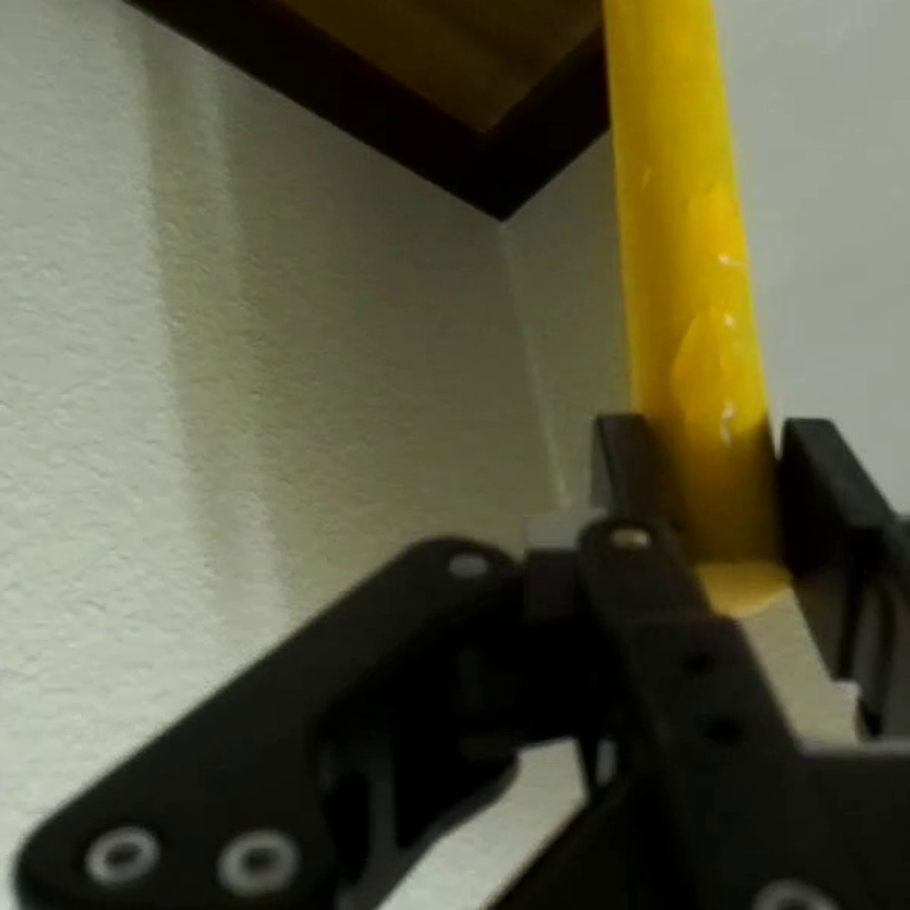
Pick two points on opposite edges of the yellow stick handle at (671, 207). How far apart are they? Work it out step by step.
True size ≈ 2.0 cm
Opposite edges: (618, 215), (737, 199)
Size in the image = √((737 - 618)² + (215 - 199)²) = 120 px
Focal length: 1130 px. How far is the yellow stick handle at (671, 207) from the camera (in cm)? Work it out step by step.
Depth = focal length · true size / size in the image = 1130 · 2.0 / 120 = 18.8 cm
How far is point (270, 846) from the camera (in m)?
0.084
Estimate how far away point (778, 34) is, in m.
0.417
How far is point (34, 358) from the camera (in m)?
0.572
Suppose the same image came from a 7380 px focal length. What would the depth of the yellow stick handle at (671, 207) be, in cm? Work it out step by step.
Depth = focal length · true size / size in the image = 7380 · 2.0 / 120 = 123.0 cm
